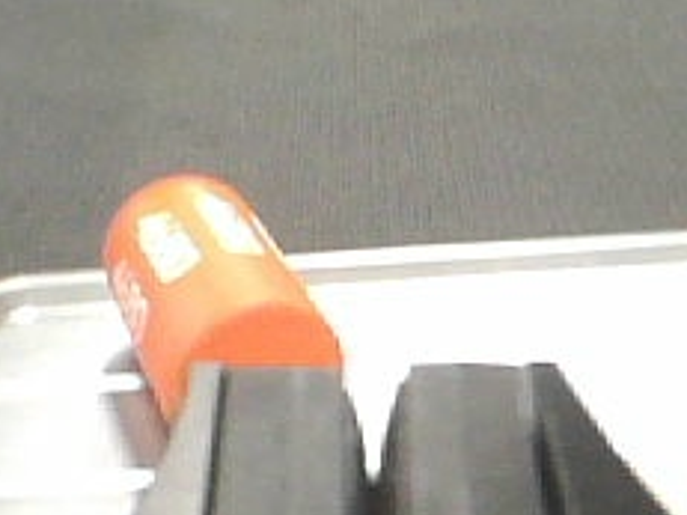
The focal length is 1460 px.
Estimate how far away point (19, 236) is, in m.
0.48
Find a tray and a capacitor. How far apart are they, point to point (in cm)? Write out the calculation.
Tray: at (655, 382), depth ≈ 37.8 cm
Capacitor: at (212, 284), depth ≈ 36.4 cm
Offset in the image plane ≈ 11.6 cm
Depth offset = 37.8 - 36.4 = 1.4 cm
Distance = √(offset in the image plane² + depth offset²) = √(11.6² + 1.4²) = 11.7 cm
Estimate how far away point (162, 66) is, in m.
0.62
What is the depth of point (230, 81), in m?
0.60
